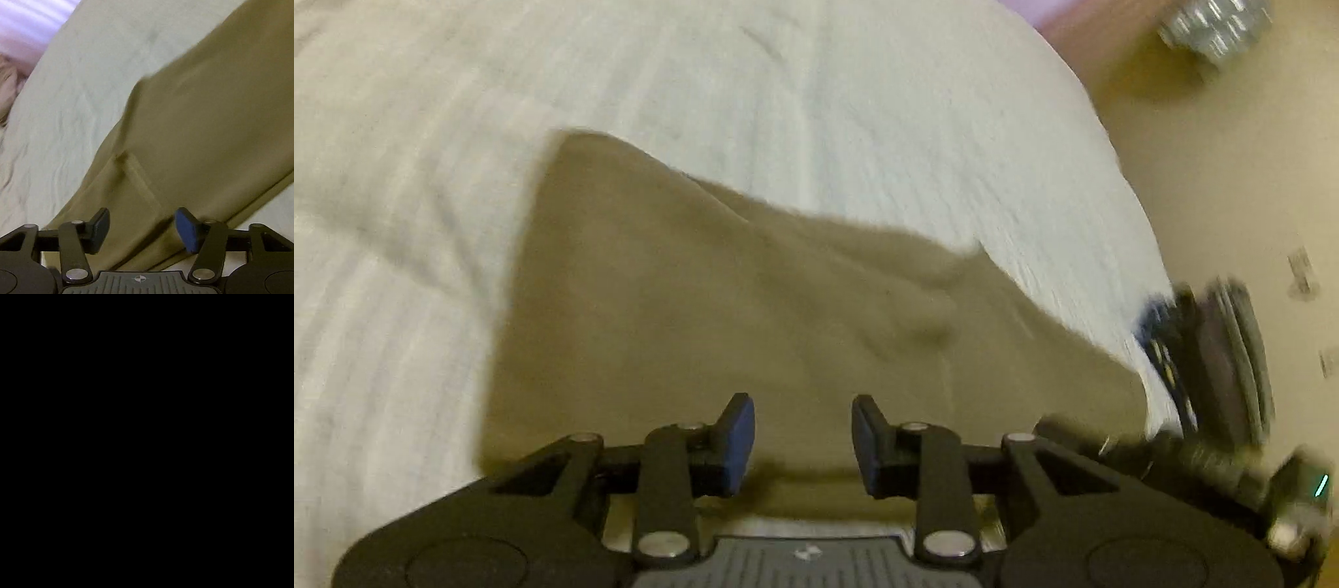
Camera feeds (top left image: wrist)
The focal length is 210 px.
<question>In the actual world, the garment at (227,111) is how far from pixel (49,70) in cm? No need to be exact.</question>
<answer>89 cm</answer>
<question>In the actual world, pixel (83,51) is how far from pixel (179,41) in cm? No need to be exact.</question>
<answer>41 cm</answer>
<question>In the actual world, pixel (214,61) is how far from pixel (35,165) in cm? No need to be exact.</question>
<answer>58 cm</answer>
<question>In the actual world, pixel (23,101) is how far from pixel (5,134) in cm? No need to be exact.</question>
<answer>33 cm</answer>
<question>distance from camera to pixel (179,41) in cm? No need to be exact.</question>
<answer>31 cm</answer>
<question>Does the gap between the lens and the garment at (227,111) exceed 10 cm?</question>
<answer>yes</answer>
<question>What's the depth of pixel (214,61) in this frame in cm? No need to be exact.</question>
<answer>22 cm</answer>
<question>Which one is more in the foreground, pixel (23,101) or pixel (35,165)?</question>
<answer>pixel (35,165)</answer>
